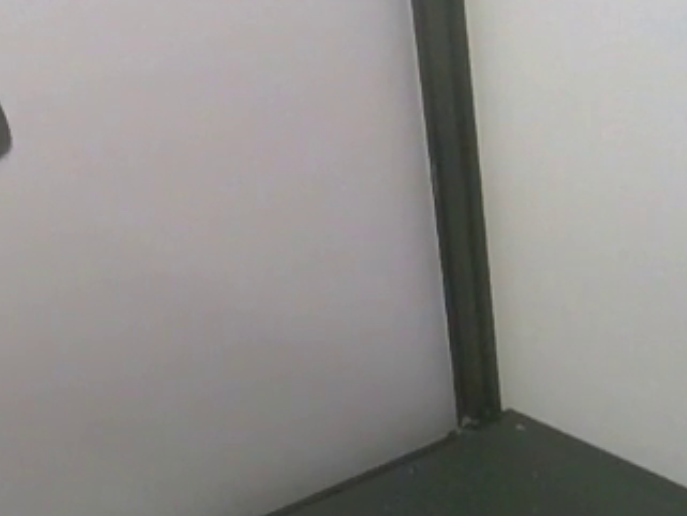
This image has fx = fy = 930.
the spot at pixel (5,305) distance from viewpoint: 655 mm
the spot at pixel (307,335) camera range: 797 mm
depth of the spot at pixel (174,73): 695 mm
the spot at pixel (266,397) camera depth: 786 mm
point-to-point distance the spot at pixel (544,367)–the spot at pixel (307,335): 207 mm
